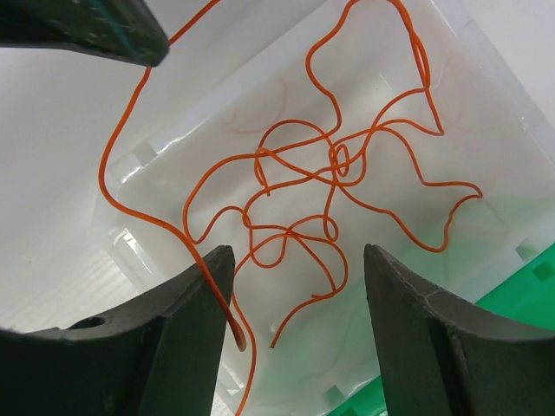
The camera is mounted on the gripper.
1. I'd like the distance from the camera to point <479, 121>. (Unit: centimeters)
20.3 cm
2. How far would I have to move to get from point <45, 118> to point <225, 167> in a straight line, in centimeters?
10.6 cm
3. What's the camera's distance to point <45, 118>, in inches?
8.6 in
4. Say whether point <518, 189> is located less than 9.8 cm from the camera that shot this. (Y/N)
N
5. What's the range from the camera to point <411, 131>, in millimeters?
205 mm
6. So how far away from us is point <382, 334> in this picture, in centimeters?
11.3 cm
